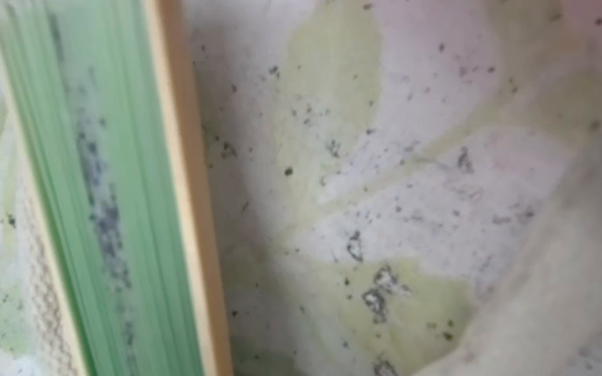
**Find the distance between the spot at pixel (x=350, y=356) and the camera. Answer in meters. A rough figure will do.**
0.10 m

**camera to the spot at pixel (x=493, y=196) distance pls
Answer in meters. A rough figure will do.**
0.10 m

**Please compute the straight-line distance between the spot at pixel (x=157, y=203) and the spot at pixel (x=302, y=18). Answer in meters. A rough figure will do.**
0.05 m

